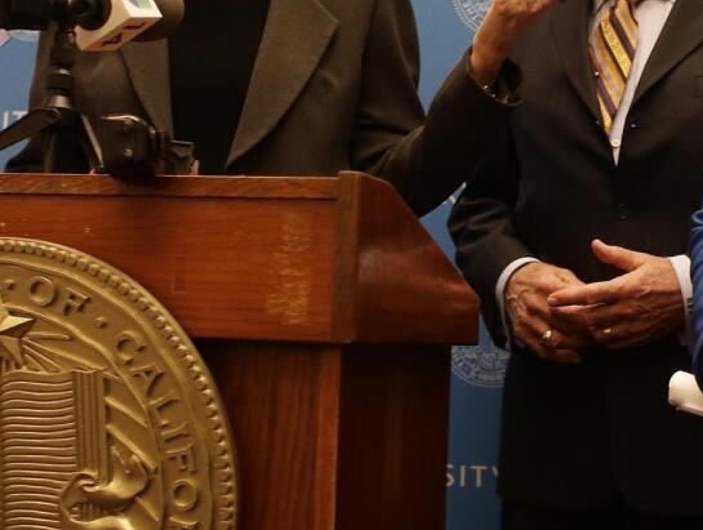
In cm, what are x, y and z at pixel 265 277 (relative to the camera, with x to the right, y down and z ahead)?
(-8, 1, 147)

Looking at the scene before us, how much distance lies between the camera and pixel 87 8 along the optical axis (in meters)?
1.51

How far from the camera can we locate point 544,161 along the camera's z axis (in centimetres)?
229

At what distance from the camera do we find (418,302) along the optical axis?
64.7 inches

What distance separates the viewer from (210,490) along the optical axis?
1.46 metres

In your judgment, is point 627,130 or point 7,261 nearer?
point 7,261

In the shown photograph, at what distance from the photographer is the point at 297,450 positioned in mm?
1469

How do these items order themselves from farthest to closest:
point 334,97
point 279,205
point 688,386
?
point 334,97
point 688,386
point 279,205

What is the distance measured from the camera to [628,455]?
2126mm

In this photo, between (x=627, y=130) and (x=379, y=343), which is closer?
(x=379, y=343)

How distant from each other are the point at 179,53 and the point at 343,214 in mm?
815

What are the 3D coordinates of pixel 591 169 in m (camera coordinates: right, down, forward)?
(0.35, -0.14, 2.24)

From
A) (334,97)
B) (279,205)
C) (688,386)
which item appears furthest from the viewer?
(334,97)

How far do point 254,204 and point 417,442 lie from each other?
40cm

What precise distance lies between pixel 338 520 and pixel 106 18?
53 centimetres

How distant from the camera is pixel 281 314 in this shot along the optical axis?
146 cm

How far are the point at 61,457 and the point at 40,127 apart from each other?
1.14ft

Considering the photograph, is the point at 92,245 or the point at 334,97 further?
the point at 334,97

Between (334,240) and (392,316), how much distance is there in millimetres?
148

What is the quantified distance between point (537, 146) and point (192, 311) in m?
0.95

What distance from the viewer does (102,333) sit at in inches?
58.9

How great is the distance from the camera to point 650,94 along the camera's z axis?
2210 millimetres

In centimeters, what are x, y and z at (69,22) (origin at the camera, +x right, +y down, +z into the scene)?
(-28, -24, 153)
